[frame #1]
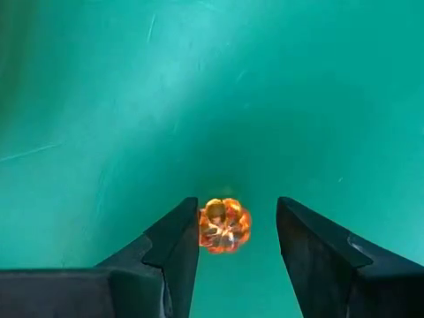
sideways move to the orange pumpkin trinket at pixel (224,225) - 0.5 centimeters to the left
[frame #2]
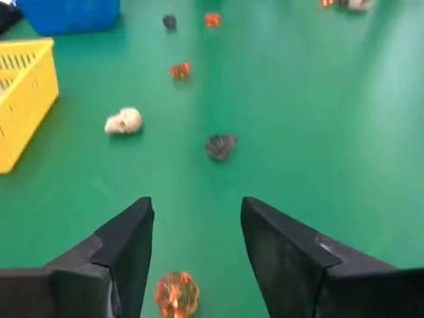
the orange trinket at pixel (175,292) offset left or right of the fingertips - 0.8 centimeters to the left
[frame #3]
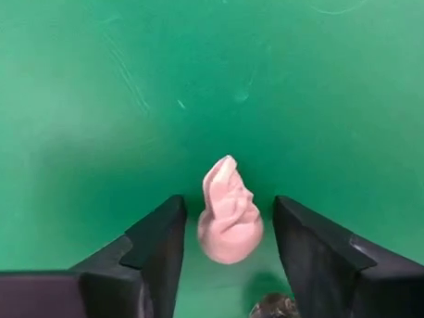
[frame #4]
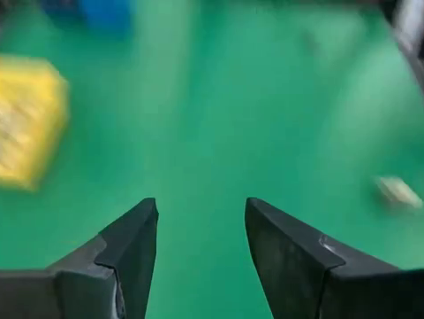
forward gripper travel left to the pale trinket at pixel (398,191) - 21.1 centimeters
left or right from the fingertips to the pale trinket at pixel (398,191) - Right
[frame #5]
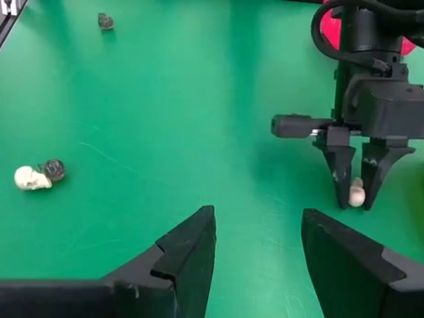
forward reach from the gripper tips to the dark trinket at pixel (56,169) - 18.7 centimeters
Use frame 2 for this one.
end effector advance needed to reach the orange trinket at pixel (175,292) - 3.2 centimeters
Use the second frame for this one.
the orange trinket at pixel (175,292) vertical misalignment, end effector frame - 7.2 centimeters down
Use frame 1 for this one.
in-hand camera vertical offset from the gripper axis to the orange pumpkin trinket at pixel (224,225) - 0.5 centimeters down
